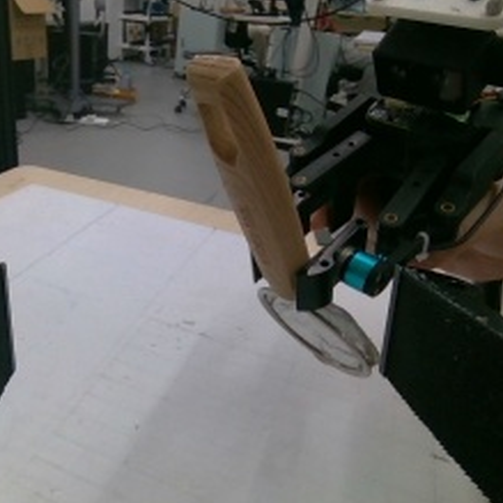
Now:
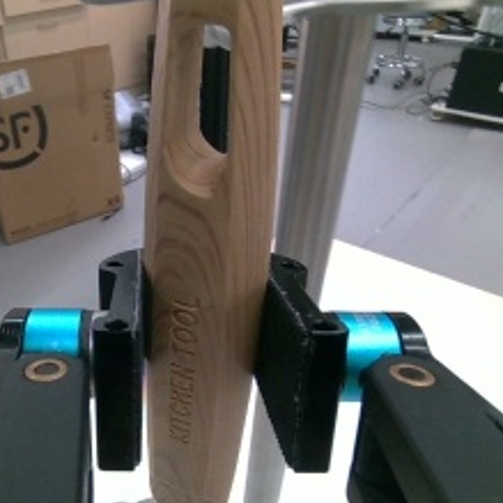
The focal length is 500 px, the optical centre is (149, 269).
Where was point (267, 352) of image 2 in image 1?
on the gripper
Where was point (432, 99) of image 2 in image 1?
hidden
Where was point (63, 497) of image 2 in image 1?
on the gripper
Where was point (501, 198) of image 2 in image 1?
hidden
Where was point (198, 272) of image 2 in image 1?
moved
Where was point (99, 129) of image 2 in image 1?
out of view
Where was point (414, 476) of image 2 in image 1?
on the gripper
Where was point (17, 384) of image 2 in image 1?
on the gripper
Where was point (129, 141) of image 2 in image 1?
out of view
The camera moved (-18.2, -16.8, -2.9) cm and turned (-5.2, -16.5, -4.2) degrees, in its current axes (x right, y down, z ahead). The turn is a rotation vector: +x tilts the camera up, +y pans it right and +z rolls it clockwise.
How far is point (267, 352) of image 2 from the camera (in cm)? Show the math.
Match in image 1: it moves with the camera, so can't triangulate
Estimated depth: about 9.3 cm
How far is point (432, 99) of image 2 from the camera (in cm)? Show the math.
Match in image 1: hidden, so can't triangulate
Estimated depth: about 301.7 cm
